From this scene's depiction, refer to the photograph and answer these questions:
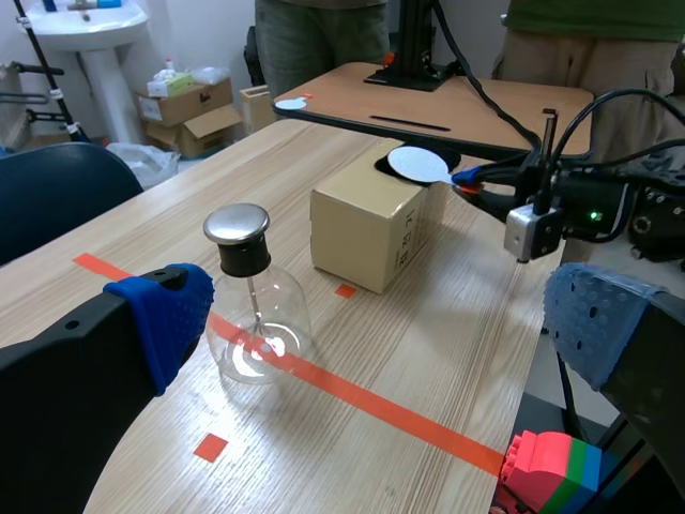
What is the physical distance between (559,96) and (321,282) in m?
0.86

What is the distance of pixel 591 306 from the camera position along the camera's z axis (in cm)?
8.9

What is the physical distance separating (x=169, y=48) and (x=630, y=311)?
2557mm

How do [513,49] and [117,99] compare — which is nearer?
[513,49]

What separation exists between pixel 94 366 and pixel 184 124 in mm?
2314

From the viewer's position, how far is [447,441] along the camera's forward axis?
343mm

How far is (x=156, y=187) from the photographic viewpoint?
0.67 metres

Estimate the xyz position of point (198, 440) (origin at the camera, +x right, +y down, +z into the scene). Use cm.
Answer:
(-12.1, 14.4, 34.3)

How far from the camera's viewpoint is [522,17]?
40.82 inches

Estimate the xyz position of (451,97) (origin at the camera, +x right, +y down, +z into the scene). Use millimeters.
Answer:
(251, -401, 1001)

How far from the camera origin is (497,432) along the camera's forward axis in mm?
350

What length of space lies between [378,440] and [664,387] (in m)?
0.30

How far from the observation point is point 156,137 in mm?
2196

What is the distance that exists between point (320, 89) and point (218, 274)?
71.2cm

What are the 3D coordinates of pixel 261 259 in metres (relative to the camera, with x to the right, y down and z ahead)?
(-0.066, -0.005, 0.330)

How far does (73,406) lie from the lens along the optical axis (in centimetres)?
7.1

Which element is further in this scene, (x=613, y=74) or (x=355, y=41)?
(x=355, y=41)

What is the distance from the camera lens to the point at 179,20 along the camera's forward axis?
2.14 metres

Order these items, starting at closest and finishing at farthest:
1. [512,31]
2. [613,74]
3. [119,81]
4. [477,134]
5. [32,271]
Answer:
[32,271] < [477,134] < [613,74] < [512,31] < [119,81]

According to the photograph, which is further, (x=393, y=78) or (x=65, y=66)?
(x=65, y=66)

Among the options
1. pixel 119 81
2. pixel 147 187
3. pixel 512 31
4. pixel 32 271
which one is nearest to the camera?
pixel 32 271

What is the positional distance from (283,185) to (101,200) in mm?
277

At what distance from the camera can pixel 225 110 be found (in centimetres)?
225.5
